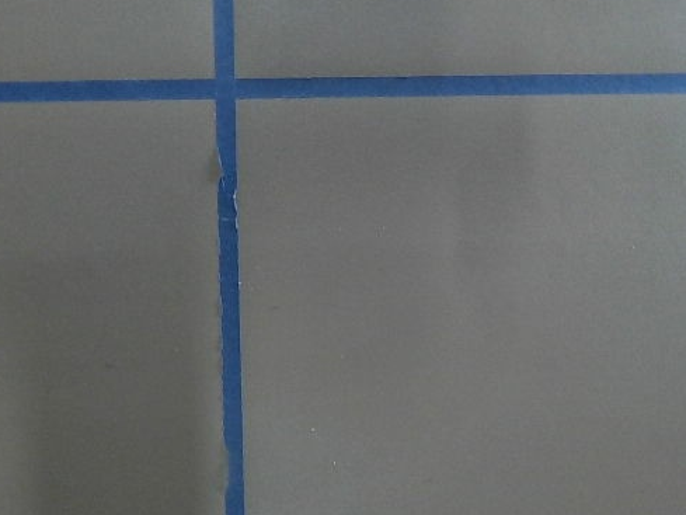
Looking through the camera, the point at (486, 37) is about 0.33 meters away.
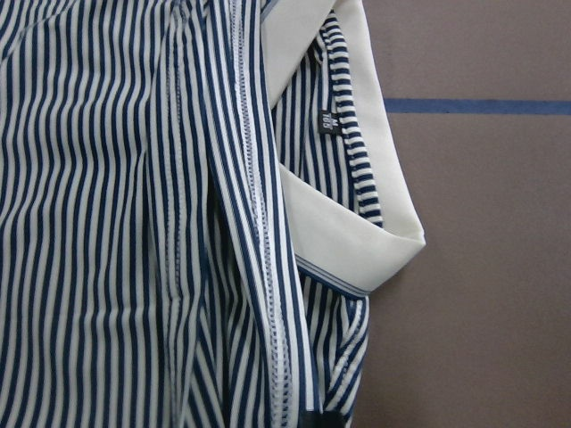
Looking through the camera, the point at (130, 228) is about 0.21 meters away.
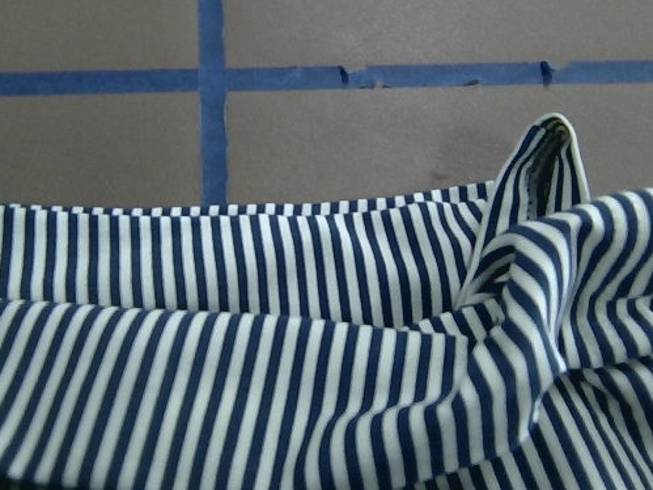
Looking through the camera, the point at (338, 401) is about 0.16 meters away.
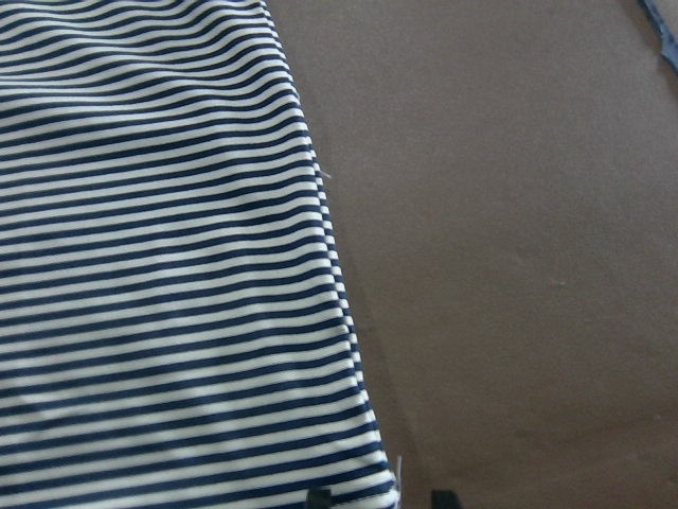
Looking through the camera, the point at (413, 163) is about 0.20 meters away.
